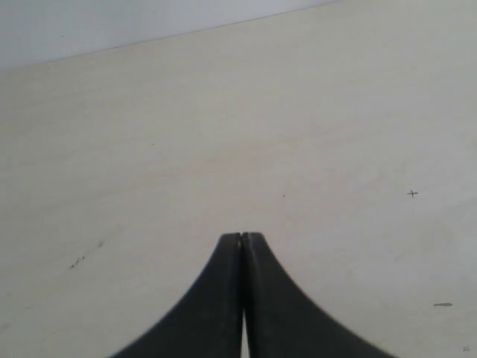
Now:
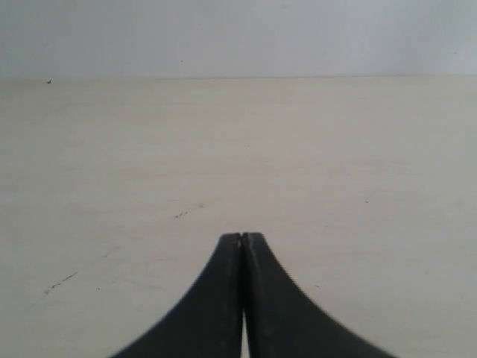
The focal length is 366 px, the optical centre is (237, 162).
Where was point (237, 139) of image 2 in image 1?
[143, 137]
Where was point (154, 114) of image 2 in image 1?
[43, 120]
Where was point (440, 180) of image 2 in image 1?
[363, 150]
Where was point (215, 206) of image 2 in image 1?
[121, 242]
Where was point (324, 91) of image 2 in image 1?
[239, 47]
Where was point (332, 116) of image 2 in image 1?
[249, 83]
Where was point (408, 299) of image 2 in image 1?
hidden
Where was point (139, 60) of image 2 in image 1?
[13, 47]
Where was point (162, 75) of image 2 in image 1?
[48, 59]
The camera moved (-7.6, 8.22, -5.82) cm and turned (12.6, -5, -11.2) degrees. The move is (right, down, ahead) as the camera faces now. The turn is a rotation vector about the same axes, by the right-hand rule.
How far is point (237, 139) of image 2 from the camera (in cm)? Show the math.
Match in image 1: (143, 137)
Lens distortion: small
With the camera's turn undone = (143, 137) rotated by (-12.6, 5, 11.2) degrees = (175, 203)
Parallax in y = 203 − 139 = 64 px
Pixels from centre = 203 − 162 = 41 px
Depth = (focal length × move down − pixels from centre × move ahead) / parallax = (366 × 8.22 − 41 × (-5.82)) / 64 = (3008.52 − (-238.62)) / 64 = 3247.14 / 64 = 50.7 cm
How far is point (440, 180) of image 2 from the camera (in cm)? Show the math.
Match in image 1: (363, 150)
Lens distortion: small
With the camera's turn undone = (363, 150) rotated by (-12.6, 5, 11.2) degrees = (395, 262)
Parallax in y = 262 − 180 = 82 px
Pixels from centre = 262 − 162 = 100 px
Depth = (focal length × move down − pixels from centre × move ahead) / parallax = (366 × 8.22 − 100 × (-5.82)) / 82 = (3008.52 − (-582)) / 82 = 3590.52 / 82 = 43.8 cm
